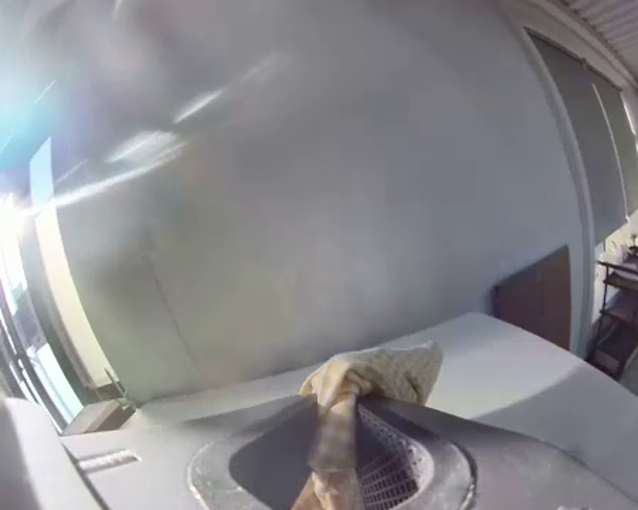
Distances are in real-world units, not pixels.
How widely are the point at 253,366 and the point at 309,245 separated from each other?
0.418 metres

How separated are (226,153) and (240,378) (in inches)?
27.29

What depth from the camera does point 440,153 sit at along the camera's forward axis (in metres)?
0.617

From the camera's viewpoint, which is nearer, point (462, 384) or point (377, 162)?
point (462, 384)

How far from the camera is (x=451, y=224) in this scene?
0.625 m

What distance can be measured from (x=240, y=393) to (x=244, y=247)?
0.409 m

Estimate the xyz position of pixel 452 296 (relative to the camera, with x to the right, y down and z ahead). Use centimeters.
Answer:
(45.4, 13.1, 63.2)

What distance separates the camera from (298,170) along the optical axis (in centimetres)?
59.9

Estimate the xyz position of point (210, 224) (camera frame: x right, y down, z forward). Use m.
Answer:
(-0.312, -0.093, 0.594)

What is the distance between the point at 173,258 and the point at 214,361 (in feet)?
1.145

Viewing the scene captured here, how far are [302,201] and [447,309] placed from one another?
582mm

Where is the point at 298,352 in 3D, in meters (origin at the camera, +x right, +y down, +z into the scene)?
(-0.067, 0.296, 0.611)

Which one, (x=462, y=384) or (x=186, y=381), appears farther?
(x=186, y=381)

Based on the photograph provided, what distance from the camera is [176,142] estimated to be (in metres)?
0.577

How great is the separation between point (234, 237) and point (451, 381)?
2.045 ft

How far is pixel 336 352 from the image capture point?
0.615 meters

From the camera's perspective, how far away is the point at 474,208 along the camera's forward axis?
2.062ft

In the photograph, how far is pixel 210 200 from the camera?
59.1 cm

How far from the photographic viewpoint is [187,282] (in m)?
0.597

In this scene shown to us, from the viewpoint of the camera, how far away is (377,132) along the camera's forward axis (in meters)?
0.605
